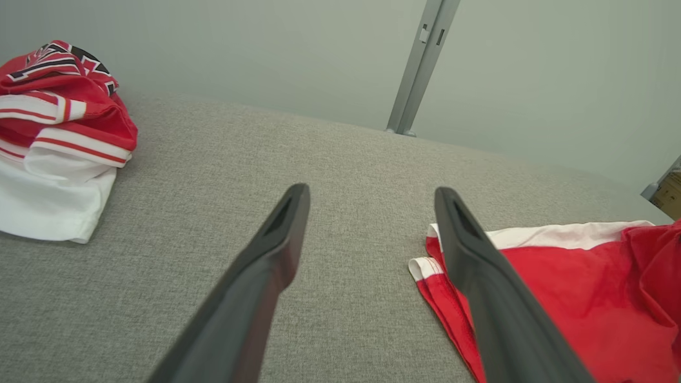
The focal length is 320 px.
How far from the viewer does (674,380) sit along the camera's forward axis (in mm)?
216

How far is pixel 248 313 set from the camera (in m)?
0.070

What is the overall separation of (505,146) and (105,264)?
952mm

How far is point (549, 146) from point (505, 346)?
104.4cm

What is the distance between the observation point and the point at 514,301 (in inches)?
2.68

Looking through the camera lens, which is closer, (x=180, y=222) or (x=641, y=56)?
(x=180, y=222)

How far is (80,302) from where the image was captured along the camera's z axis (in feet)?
0.622

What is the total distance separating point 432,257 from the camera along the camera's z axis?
0.900 ft

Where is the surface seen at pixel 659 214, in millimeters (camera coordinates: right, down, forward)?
(570, 43, 503)

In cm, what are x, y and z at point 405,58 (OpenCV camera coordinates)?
(15.0, -30.8, 69.9)

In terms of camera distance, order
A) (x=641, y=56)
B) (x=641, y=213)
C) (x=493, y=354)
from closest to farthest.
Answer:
(x=493, y=354), (x=641, y=213), (x=641, y=56)

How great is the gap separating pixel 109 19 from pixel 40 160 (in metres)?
0.520

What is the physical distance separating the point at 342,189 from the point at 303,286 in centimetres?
12.0

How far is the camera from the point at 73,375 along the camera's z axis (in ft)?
0.535

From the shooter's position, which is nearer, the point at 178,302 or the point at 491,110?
the point at 178,302

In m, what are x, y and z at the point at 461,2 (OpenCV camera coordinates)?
(0.263, -0.415, 0.643)

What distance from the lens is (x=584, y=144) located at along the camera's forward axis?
89.9 cm

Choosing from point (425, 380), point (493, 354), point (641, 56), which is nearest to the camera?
point (493, 354)

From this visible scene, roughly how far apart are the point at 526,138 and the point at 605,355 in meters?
0.792

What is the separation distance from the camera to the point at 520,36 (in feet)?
2.282

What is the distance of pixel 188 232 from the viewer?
242mm

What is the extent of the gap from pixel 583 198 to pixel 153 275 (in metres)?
0.565

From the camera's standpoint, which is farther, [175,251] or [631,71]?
[631,71]
